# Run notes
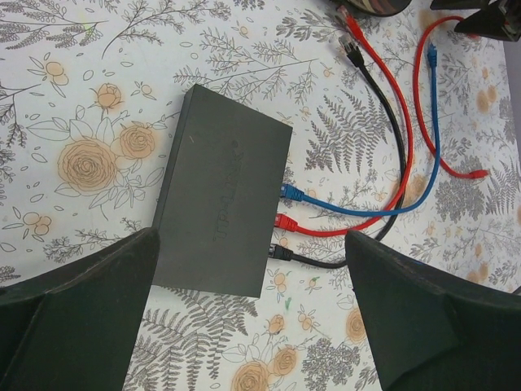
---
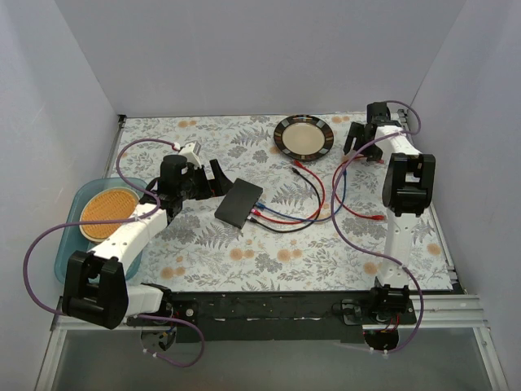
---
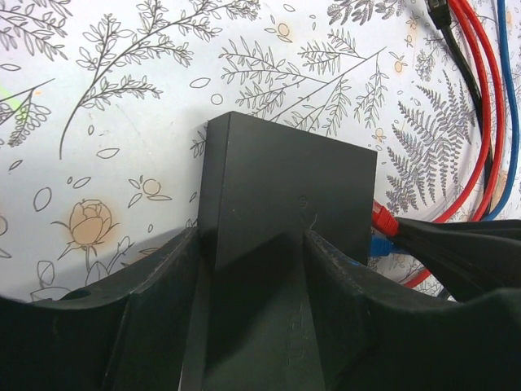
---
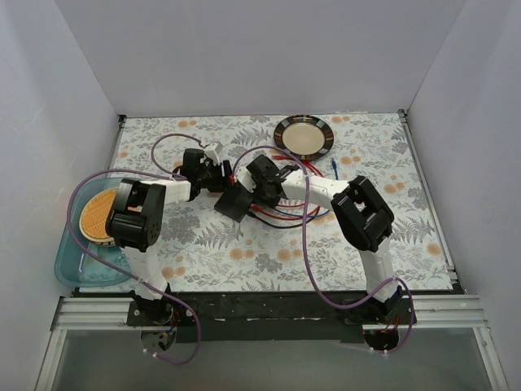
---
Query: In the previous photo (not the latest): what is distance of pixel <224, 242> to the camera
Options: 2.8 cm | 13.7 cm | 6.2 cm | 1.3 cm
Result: 13.7 cm
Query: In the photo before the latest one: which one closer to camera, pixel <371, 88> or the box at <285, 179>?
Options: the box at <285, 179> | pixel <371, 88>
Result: the box at <285, 179>
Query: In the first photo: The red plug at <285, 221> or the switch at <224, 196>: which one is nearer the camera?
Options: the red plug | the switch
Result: the switch
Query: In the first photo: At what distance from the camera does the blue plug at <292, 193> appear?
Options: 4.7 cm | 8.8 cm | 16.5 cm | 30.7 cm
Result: 30.7 cm
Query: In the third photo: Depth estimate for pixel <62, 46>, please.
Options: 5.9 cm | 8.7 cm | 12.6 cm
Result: 12.6 cm
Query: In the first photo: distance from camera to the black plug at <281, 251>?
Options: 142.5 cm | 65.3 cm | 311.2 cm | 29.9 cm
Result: 29.9 cm
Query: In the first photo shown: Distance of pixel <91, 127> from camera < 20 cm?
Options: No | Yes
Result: No
